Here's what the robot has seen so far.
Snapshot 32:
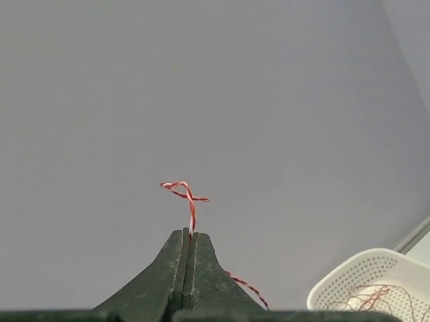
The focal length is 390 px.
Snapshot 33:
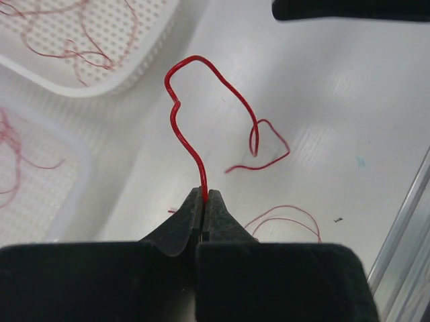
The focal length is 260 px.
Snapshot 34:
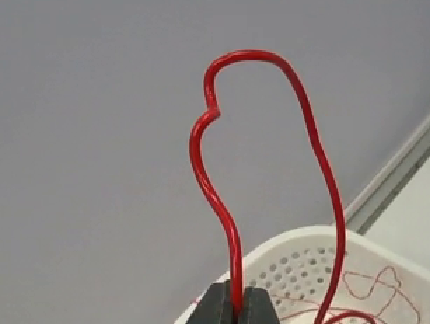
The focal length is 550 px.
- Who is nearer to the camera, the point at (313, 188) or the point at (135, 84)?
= point at (135, 84)
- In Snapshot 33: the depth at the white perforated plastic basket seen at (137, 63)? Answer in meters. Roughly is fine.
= 0.28
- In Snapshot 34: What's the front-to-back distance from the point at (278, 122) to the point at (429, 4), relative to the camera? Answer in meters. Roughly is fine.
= 0.10
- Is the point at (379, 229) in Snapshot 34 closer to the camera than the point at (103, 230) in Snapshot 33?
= Nope
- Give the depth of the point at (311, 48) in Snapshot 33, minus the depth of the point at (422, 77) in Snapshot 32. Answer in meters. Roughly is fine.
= -0.63
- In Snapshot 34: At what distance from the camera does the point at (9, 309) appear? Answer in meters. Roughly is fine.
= 0.37
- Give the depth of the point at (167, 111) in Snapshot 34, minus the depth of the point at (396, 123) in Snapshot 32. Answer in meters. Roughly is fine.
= -0.58
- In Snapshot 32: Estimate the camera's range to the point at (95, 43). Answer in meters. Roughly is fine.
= 0.68
